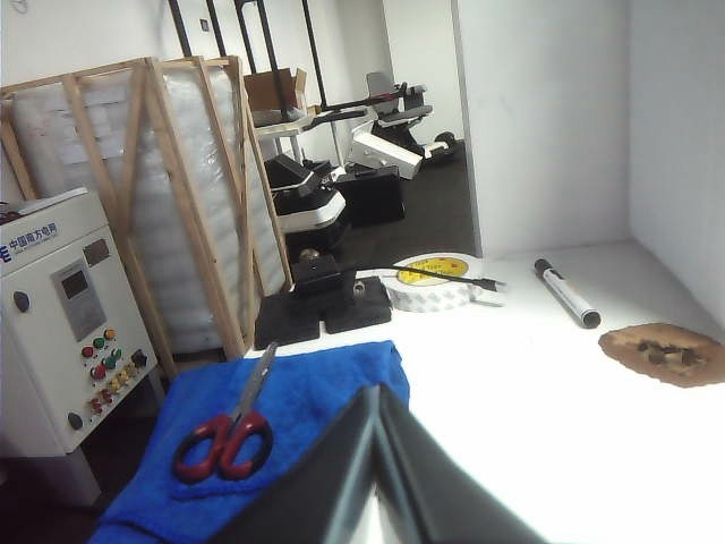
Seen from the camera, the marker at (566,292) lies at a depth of 521 millimeters.
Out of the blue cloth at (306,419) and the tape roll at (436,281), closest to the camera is the blue cloth.
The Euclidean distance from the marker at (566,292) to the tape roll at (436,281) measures 137 millimeters.
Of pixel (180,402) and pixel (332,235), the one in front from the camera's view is pixel (180,402).
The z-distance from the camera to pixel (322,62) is 4213 millimeters.
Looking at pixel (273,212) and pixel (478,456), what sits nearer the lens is pixel (478,456).
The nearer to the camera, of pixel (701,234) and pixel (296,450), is pixel (296,450).
